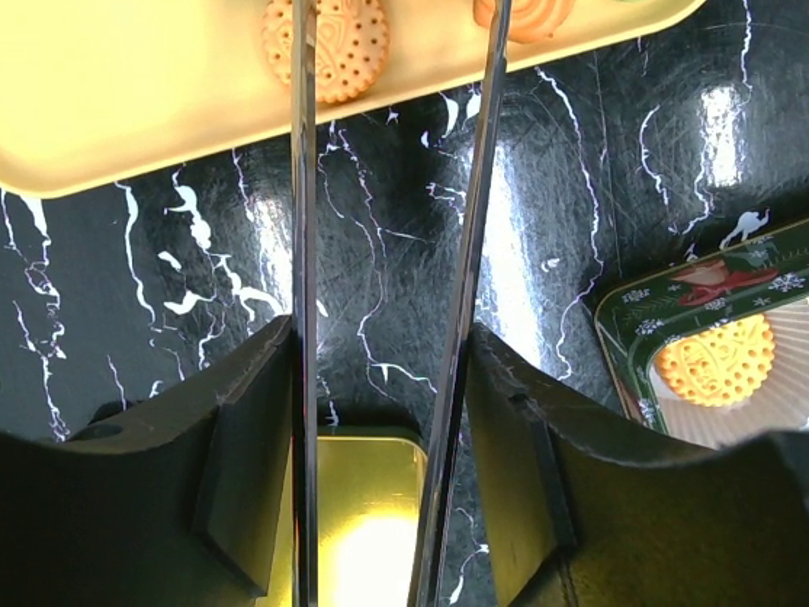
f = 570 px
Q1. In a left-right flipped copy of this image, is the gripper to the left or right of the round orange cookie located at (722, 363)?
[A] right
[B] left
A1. A

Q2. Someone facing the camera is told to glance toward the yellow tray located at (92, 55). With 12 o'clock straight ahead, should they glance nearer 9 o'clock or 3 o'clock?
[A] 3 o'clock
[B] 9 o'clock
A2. A

